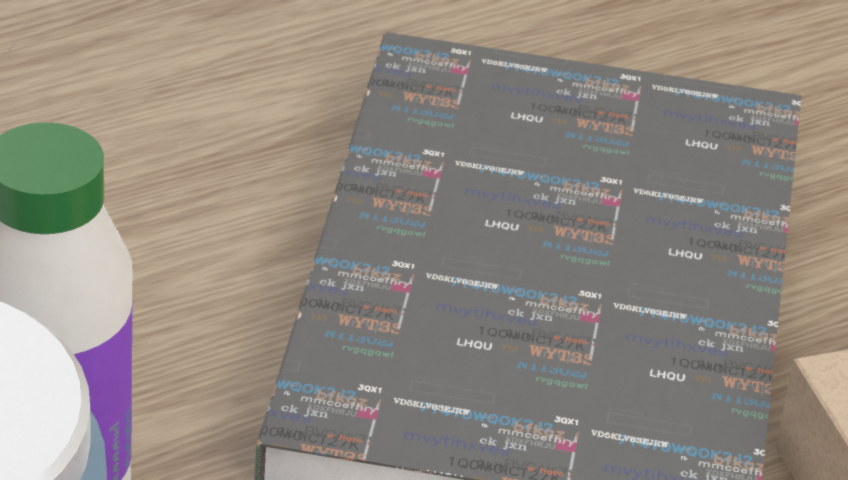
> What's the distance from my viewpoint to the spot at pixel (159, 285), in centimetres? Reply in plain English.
The spot at pixel (159, 285) has a depth from the camera of 87.2 centimeters.
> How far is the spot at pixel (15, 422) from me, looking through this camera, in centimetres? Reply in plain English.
The estimated depth of the spot at pixel (15, 422) from the camera is 63.6 centimeters.
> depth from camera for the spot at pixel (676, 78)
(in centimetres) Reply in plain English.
The camera sees the spot at pixel (676, 78) at a depth of 94.6 centimeters.
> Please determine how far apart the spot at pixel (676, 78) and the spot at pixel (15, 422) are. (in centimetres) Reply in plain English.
Between the spot at pixel (676, 78) and the spot at pixel (15, 422), the distance is 36.9 centimeters.
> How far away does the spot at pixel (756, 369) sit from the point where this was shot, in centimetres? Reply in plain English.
The distance between the lens and the spot at pixel (756, 369) is 83.5 centimeters.
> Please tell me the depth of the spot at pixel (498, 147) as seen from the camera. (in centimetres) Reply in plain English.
From where the picture was taken, the spot at pixel (498, 147) is about 91.0 centimeters away.
